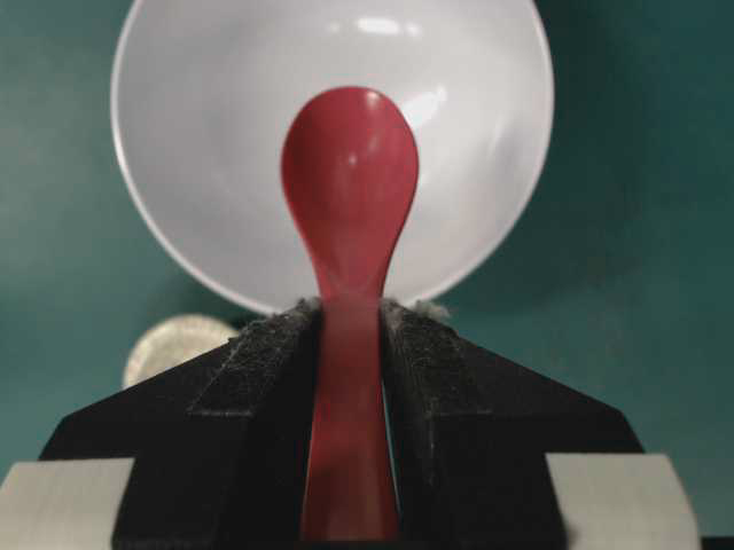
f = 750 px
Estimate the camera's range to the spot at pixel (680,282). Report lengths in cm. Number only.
32.5
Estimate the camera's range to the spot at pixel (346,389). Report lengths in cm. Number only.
15.5
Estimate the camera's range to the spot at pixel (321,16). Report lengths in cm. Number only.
31.1
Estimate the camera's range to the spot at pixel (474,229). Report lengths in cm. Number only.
27.8
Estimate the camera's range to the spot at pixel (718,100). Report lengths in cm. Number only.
32.0
